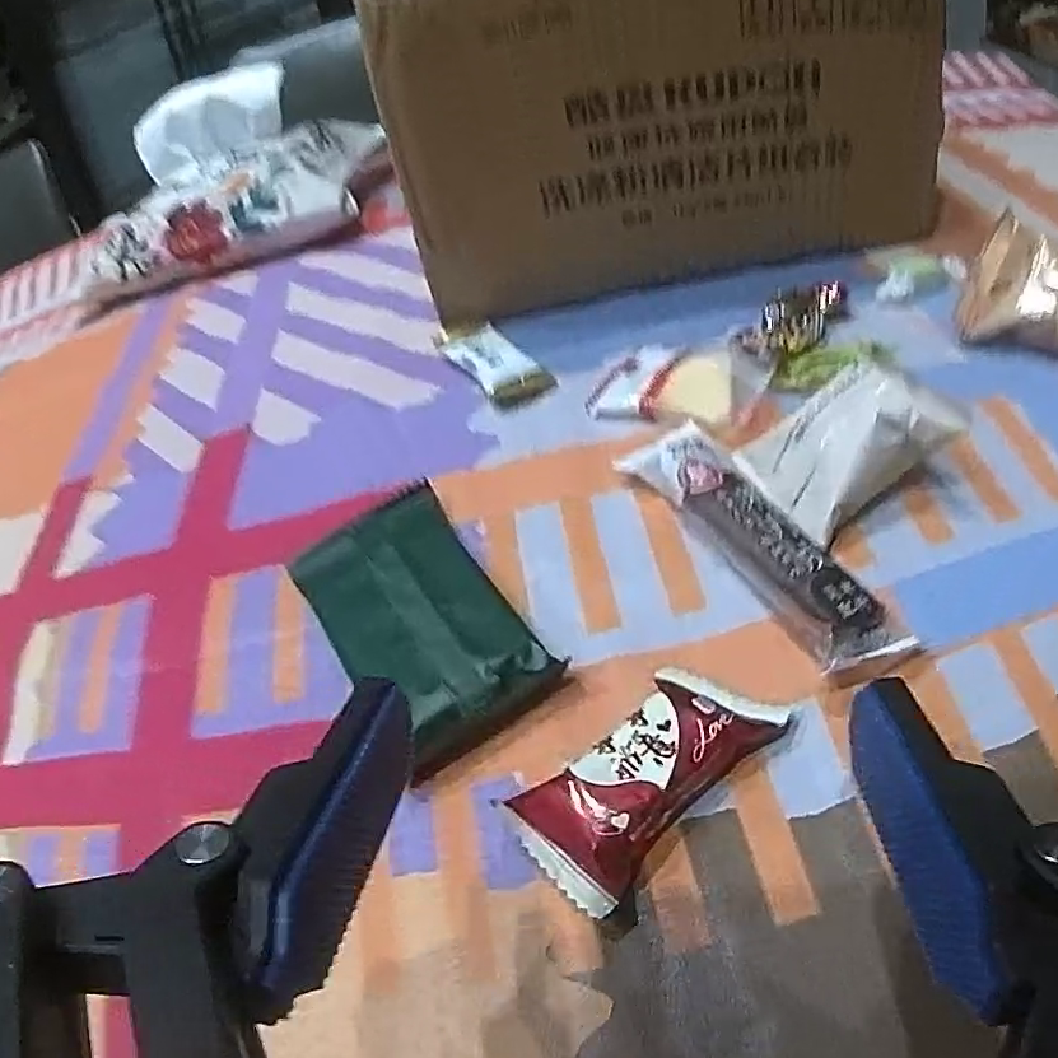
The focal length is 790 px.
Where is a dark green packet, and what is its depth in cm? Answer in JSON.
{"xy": [424, 616], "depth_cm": 20.6}
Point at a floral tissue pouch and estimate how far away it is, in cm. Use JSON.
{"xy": [220, 209], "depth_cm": 40.9}
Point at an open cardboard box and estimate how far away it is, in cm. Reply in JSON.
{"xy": [660, 107], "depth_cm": 27.6}
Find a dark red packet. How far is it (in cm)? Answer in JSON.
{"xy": [647, 769], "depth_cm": 15.9}
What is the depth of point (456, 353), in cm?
30.4
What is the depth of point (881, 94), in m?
0.288
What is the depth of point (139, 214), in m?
0.414
